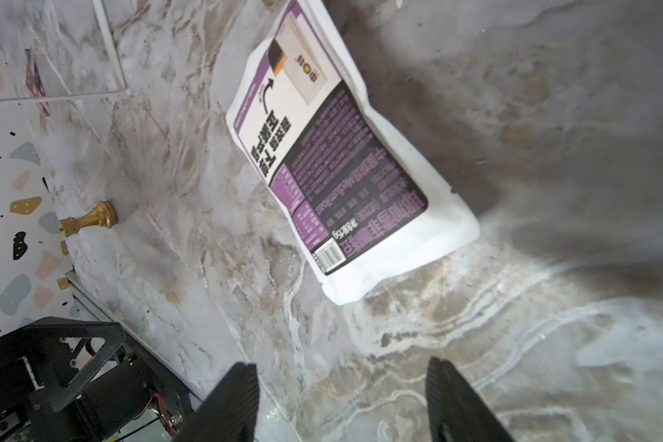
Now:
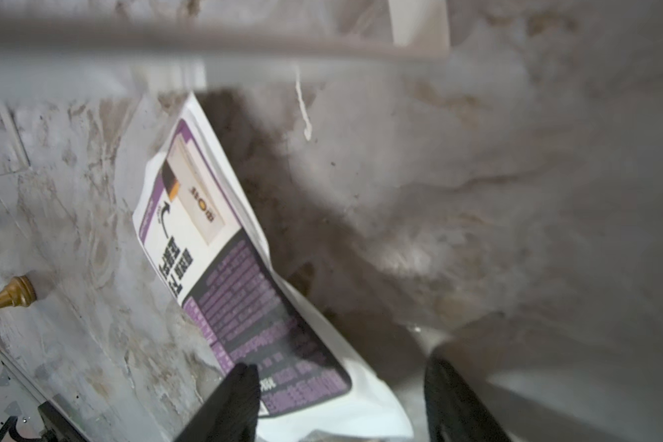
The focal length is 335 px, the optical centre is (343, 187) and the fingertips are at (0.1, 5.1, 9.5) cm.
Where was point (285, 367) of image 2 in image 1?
[369, 201]
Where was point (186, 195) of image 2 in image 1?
[291, 64]
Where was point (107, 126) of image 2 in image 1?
[210, 35]
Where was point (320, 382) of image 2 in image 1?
[400, 206]
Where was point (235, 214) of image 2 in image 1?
[337, 69]
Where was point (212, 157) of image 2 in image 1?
[318, 25]
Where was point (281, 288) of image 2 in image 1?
[374, 124]
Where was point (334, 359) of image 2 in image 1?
[414, 183]
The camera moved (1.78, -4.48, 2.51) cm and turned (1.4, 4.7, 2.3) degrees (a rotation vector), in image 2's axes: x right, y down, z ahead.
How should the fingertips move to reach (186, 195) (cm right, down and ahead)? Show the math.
Match in image 1: (291, 64)
Lens distortion: small, but non-square pixels can throw off triangulation
Depth by eye ~ 11.4 cm
Right of the camera = (x - centre x) * depth / focal length = (186 - 343) * 11.4 / 335 = -5.3 cm
Down from the camera = (y - centre y) * depth / focal length = (195 - 187) * 11.4 / 335 = 0.3 cm
From the fingertips = (right, down, depth) - fingertips = (-5.3, 0.3, 11.4) - (0.1, 5.1, 9.5) = (-5.4, -4.8, 1.9) cm
Between the fingers? no
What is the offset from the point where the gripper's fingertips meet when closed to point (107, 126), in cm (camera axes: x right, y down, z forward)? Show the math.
Match in image 1: (210, 35)
Lens distortion: small, but non-square pixels can throw off triangulation
Depth by eye ~ 15.8 cm
Right of the camera ~ -11.1 cm
Down from the camera ~ -2.7 cm
From the fingertips = (right, down, depth) - fingertips = (-11.1, -2.7, 15.8) - (0.1, 5.1, 9.5) = (-11.2, -7.8, 6.3) cm
Between the fingers? no
